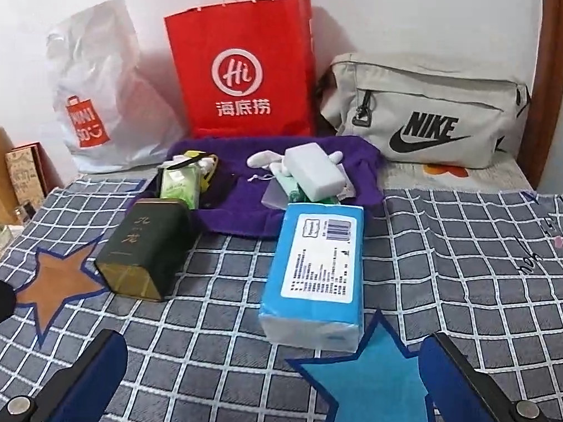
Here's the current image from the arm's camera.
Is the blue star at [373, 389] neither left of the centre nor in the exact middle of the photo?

Yes.

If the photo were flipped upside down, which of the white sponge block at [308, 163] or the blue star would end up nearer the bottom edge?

The white sponge block.

